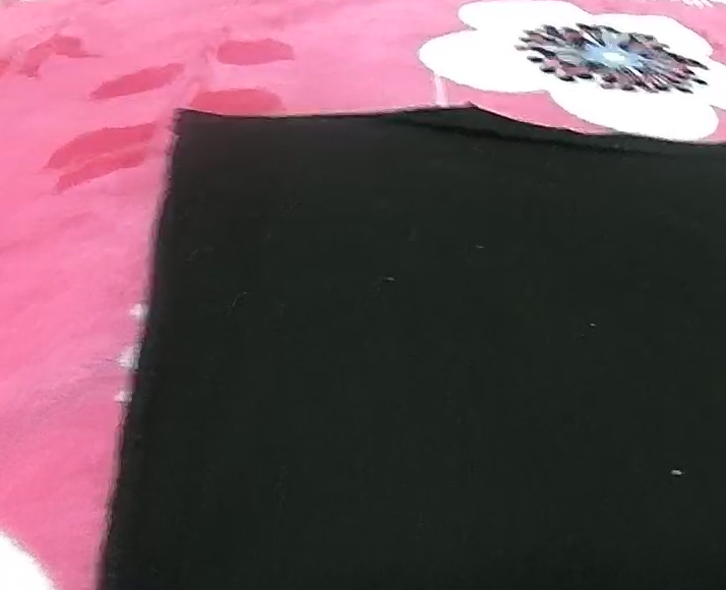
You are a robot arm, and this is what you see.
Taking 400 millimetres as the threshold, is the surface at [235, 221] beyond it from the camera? No.
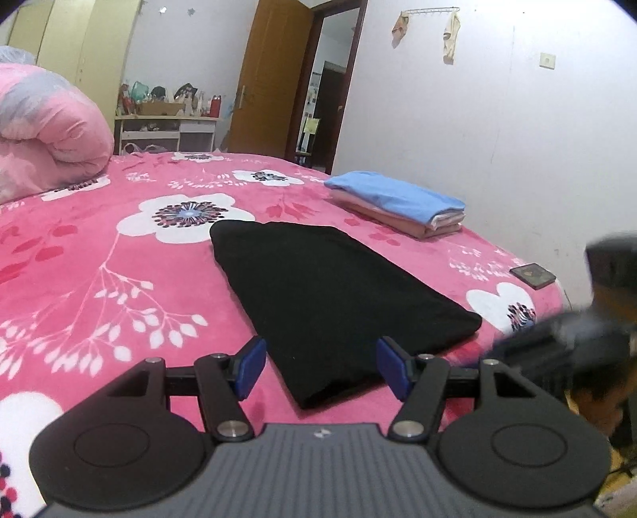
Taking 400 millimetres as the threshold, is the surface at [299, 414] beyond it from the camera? No.
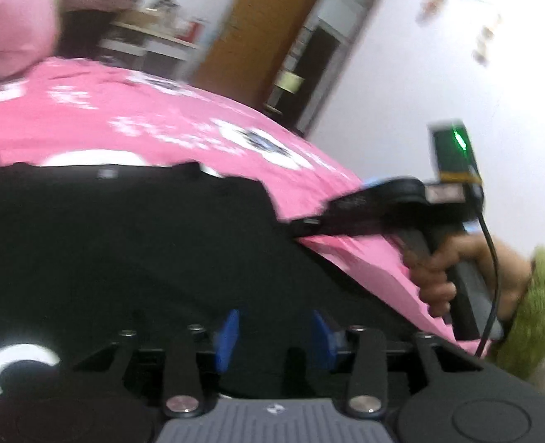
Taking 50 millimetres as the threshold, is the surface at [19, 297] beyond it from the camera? Yes.
